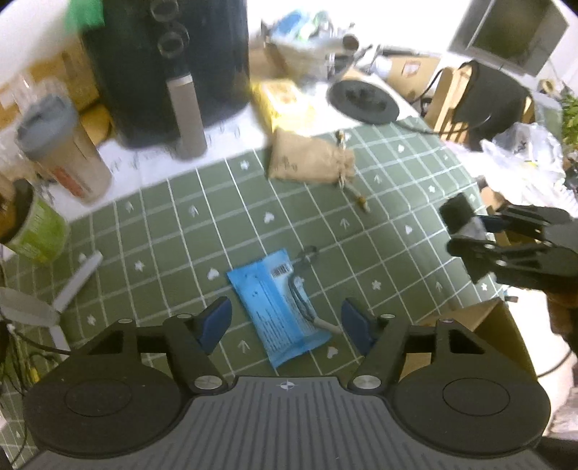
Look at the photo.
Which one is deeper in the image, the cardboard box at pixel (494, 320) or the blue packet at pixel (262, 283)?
The blue packet
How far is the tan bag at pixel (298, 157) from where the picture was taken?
38.6 centimetres
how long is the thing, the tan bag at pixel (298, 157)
12.9 centimetres
